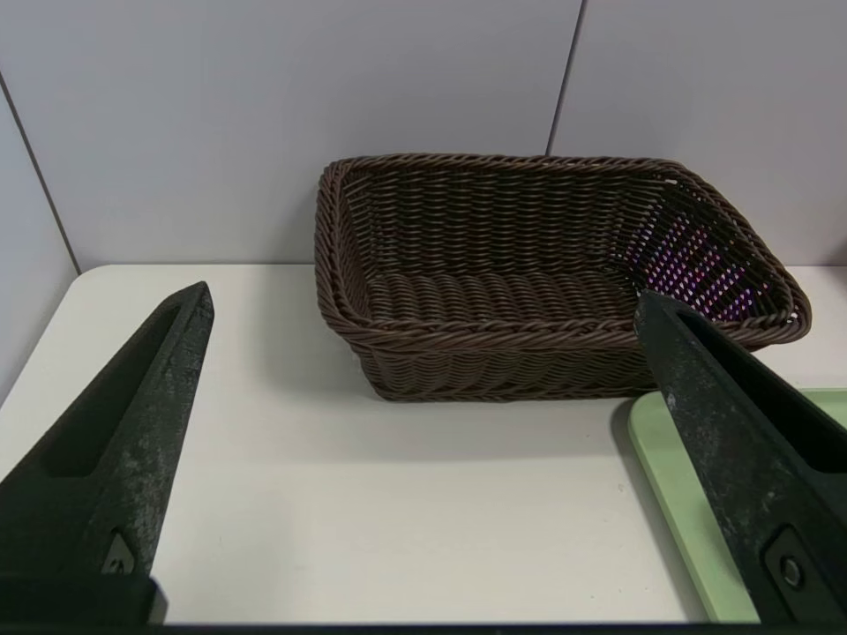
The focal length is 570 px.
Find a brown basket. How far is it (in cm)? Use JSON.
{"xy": [490, 254], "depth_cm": 48.7}
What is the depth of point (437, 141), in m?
0.442
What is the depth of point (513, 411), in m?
0.397
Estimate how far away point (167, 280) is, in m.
0.495
